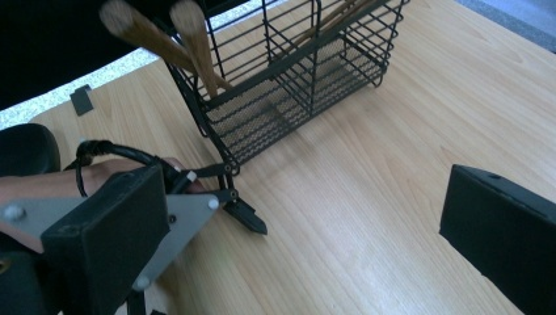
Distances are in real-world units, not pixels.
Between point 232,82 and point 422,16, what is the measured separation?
0.947 ft

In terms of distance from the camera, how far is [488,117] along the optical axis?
0.306 m

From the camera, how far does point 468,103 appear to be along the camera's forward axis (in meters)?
0.319

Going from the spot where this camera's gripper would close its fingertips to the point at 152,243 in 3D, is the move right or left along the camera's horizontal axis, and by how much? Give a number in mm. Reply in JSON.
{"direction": "left", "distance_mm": 45}

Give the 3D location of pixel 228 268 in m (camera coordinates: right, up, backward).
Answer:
(-0.042, -0.097, -0.250)

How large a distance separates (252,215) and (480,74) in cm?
32.0

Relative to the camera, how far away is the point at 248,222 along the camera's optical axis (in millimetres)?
243

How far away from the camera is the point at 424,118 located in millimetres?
313

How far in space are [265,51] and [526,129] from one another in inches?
12.38

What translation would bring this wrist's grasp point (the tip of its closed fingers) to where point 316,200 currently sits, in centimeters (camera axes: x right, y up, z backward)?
(2.9, -3.2, -16.3)

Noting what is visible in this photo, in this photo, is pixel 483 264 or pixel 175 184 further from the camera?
pixel 175 184

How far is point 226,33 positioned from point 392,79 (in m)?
0.244

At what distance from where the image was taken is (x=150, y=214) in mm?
80

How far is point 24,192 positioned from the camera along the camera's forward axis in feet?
0.697

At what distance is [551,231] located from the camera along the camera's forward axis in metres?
0.061

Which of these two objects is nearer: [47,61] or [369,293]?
[369,293]

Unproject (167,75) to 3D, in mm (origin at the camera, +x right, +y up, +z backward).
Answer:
(-149, 112, -385)

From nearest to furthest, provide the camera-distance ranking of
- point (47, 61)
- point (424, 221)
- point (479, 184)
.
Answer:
point (479, 184) → point (424, 221) → point (47, 61)

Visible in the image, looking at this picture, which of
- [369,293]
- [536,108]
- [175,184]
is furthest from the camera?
[536,108]

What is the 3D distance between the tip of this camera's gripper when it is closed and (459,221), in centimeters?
5.5

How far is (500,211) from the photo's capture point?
0.073 metres

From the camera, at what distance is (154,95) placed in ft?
1.208

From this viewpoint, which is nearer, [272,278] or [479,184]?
[479,184]

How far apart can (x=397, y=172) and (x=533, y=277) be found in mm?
225

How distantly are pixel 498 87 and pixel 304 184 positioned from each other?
0.257 meters

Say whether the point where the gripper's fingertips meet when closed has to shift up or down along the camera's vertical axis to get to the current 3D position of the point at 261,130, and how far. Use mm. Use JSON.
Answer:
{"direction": "up", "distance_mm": 39}

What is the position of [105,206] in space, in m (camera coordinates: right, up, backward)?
(-0.039, -0.011, -0.064)
